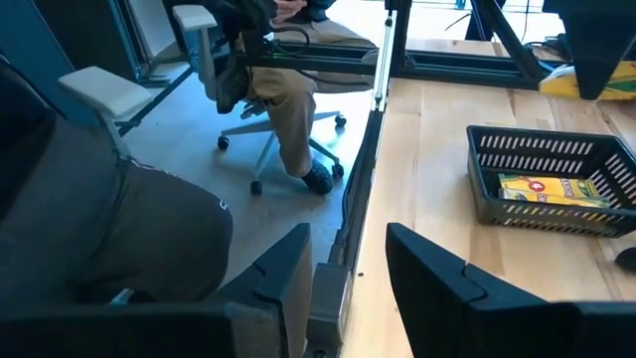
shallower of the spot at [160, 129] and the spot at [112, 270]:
The spot at [112, 270].
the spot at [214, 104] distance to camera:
207.2 centimeters.
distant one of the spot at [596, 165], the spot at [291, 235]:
The spot at [596, 165].
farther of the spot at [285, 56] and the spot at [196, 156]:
The spot at [196, 156].
